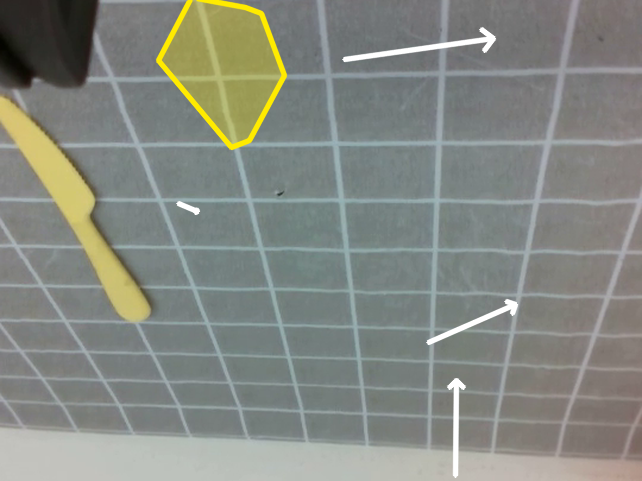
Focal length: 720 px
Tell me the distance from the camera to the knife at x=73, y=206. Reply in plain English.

0.419 meters, roughly.

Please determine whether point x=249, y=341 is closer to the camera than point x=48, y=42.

Nope

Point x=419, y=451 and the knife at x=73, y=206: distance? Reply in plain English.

The distance is about 0.354 meters.

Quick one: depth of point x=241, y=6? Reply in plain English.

Looks like 0.313 meters.

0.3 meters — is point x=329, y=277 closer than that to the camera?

Nope

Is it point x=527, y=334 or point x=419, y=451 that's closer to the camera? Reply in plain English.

Point x=527, y=334, I think.

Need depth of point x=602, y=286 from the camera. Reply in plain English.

0.423 meters.

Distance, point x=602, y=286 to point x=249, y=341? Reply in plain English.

Looks like 0.239 meters.

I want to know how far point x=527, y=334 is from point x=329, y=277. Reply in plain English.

I get 0.135 meters.

